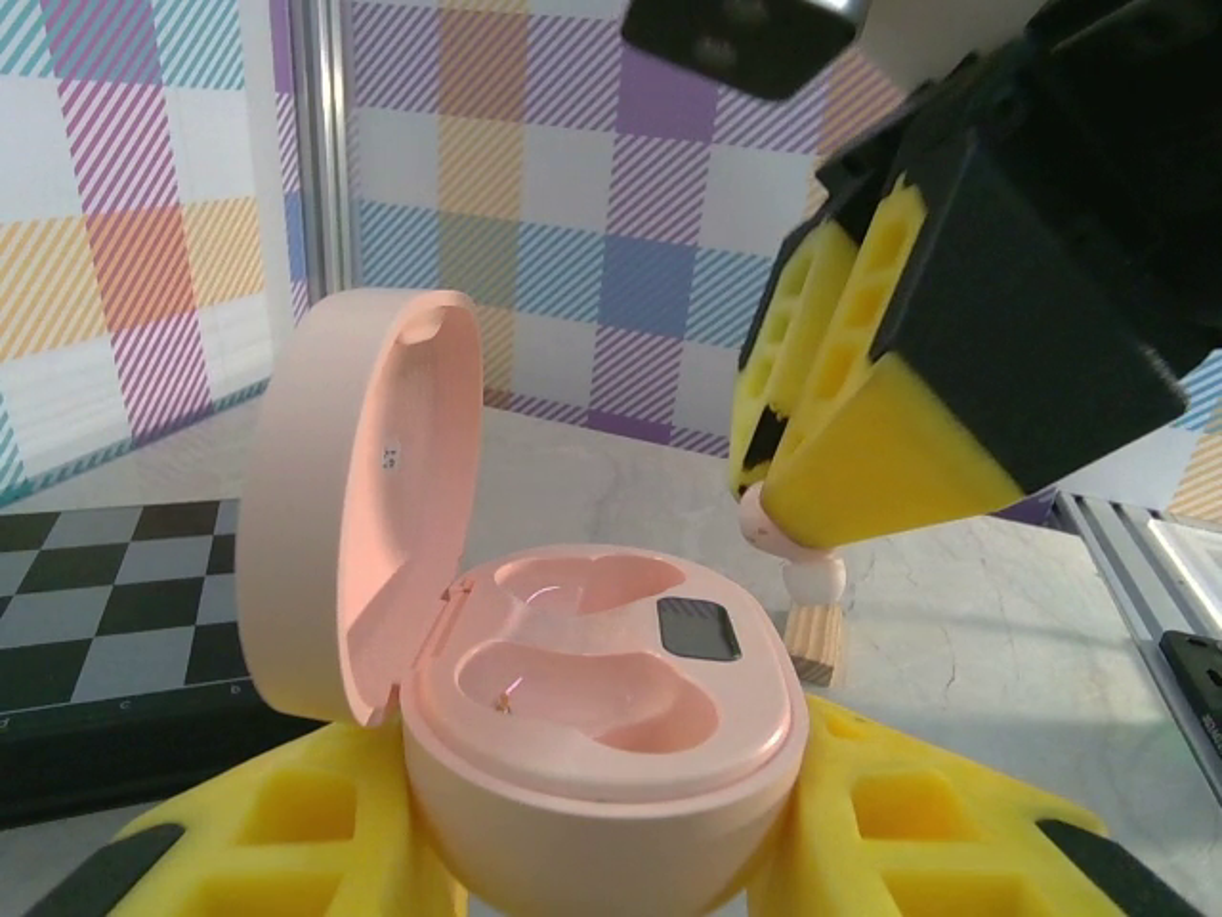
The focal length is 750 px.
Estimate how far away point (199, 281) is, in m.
0.651
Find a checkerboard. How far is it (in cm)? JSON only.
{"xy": [121, 650], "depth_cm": 31.7}
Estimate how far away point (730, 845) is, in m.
0.061
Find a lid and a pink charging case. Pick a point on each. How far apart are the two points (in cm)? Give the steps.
Lid: pixel (379, 530), depth ≈ 8.7 cm
Pink charging case: pixel (600, 702), depth ≈ 7.3 cm
Difference in the image plane ≈ 3.0 cm
Depth difference = 8.7 - 7.3 = 1.4 cm
Distance = √(difference in the image plane² + depth difference²) = √(3.0² + 1.4²) = 3.3 cm
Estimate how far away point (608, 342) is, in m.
0.744
